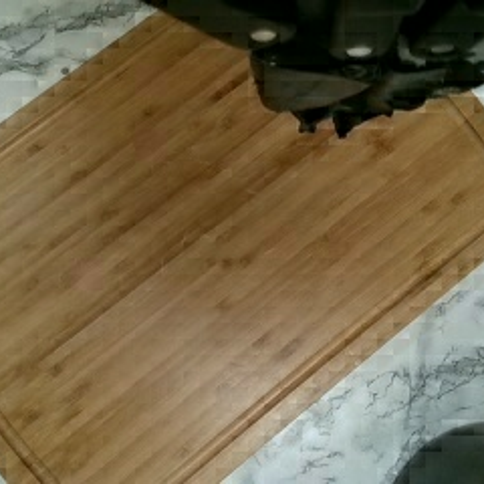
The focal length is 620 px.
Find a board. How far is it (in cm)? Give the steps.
Position in the image: (158, 259)
Opposite edges: (79, 70), (320, 396)
Apparent size = sqrt((320 - 79)**2 + (396 - 70)**2) = 405 px
Actual size ~ 29.4 cm
Depth = focal length * actual size / apparent size = 620 * 29.4 / 405 = 45.0 cm
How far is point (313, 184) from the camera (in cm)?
44.3
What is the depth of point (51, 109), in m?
0.463
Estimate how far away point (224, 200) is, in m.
0.443
